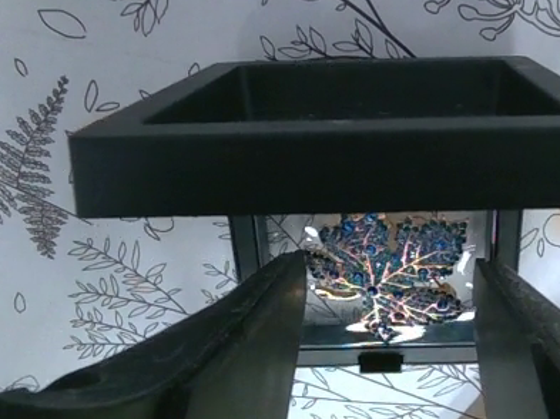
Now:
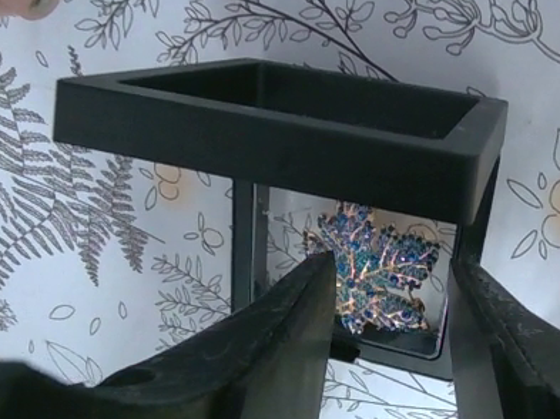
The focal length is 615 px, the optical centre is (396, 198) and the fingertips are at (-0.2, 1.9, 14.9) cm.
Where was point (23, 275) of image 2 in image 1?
out of view
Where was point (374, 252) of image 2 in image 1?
[393, 251]
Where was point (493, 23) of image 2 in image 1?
[535, 11]
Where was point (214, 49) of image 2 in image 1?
out of view
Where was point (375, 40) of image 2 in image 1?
[401, 12]
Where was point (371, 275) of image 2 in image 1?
[394, 276]
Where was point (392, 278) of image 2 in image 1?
[419, 272]
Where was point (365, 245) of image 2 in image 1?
[381, 245]
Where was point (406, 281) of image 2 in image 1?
[435, 270]
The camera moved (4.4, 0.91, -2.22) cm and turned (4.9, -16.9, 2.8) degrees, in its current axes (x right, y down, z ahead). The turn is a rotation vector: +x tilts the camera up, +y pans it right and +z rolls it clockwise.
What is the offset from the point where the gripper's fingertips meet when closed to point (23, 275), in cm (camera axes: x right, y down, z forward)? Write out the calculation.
Match in image 1: out of view, so can't triangulate
Depth by eye ≈ 21.2 cm
Right of the camera = (x − centre x) × depth / focal length = (23 − 396) × 21.2 / 615 = -12.9 cm
Down from the camera = (y − centre y) × depth / focal length = (275 − 198) × 21.2 / 615 = 2.7 cm
Offset = (right, down, depth) − fingertips = (-12.9, 2.7, 21.2) − (-0.2, 1.9, 14.9) = (-12.7, 0.8, 6.3) cm
Between the fingers? no
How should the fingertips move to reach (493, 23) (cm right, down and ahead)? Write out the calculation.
Match in image 1: (535, 11)
Lens distortion: small
Without the rotation = (535, 11) rotated by (-4.9, 16.9, -2.8) degrees = (730, 37)
Shift in x = 730 − 493 = 237 px
Pixels from centre = 730 − 396 = 334 px
Depth = (focal length × move right − pixels from centre × move ahead) / shift = (615 × 4.4 − 334 × (-2.22)) / 237 = (2706 − (-741.48)) / 237 = 3447.48 / 237 = 14.5 cm
Right of the camera = (x − centre x) × depth / focal length = (493 − 396) × 14.5 / 615 = 2.3 cm
Down from the camera = (y − centre y) × depth / focal length = (23 − 198) × 14.5 / 615 = -4.1 cm
Offset = (right, down, depth) − fingertips = (2.3, -4.1, 14.5) − (-0.2, 1.9, 14.9) = (2.5, -6.0, -0.4) cm
Between the fingers? no
